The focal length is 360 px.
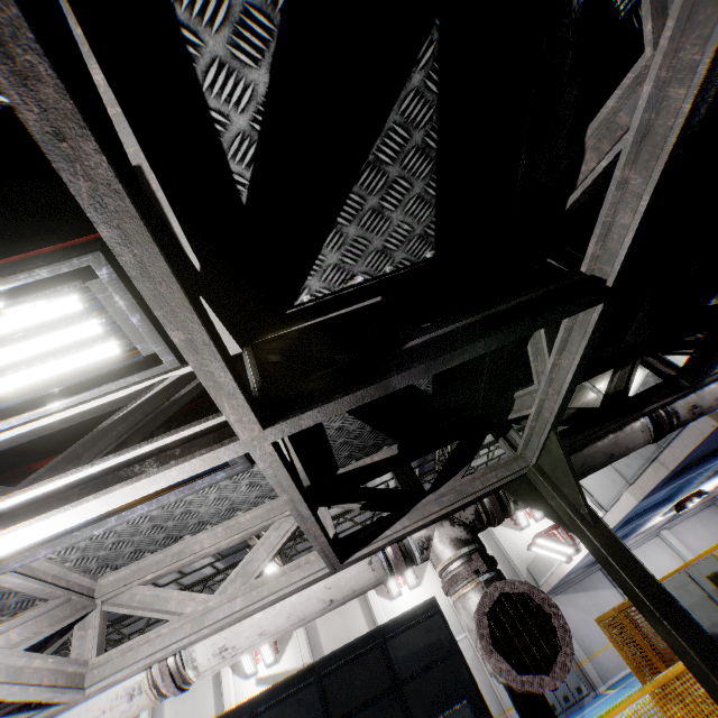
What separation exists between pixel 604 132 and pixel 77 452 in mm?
2849

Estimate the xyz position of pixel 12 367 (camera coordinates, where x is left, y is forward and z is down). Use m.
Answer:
(1.40, 1.45, 0.03)

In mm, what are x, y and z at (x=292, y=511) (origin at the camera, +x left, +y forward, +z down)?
(387, 2082, 882)

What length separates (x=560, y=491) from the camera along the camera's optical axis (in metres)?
3.04

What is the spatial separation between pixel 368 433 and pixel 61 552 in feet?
8.43

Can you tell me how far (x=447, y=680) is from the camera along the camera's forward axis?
9820 mm

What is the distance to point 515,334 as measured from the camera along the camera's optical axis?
72.0 inches

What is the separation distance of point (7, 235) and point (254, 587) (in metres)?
2.87

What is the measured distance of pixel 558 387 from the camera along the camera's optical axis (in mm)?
2625

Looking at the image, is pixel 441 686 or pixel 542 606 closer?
pixel 542 606

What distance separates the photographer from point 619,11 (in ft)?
5.95

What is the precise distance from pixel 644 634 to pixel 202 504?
7.60m

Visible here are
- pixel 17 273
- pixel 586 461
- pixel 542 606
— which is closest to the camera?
pixel 17 273

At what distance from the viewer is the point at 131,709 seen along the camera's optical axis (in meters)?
2.73

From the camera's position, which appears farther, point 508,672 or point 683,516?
point 683,516

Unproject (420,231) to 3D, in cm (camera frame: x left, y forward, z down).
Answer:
(-37, 218, -77)

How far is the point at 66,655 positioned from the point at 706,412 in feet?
70.0

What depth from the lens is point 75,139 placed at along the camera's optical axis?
75cm

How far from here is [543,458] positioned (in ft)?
10.3

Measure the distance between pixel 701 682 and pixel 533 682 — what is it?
109cm

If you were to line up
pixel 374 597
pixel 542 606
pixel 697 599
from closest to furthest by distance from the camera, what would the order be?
1. pixel 542 606
2. pixel 697 599
3. pixel 374 597

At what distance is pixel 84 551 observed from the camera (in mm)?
2850
